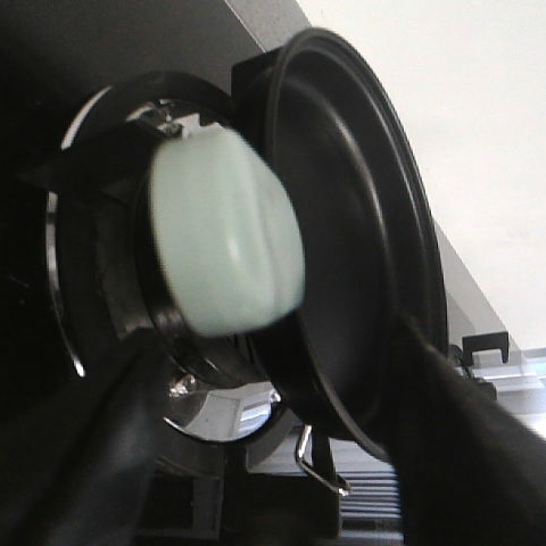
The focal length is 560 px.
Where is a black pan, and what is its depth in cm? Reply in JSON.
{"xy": [316, 113], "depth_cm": 25.9}
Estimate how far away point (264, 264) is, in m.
0.093
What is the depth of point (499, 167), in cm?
62.9
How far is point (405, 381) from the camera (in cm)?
10.7
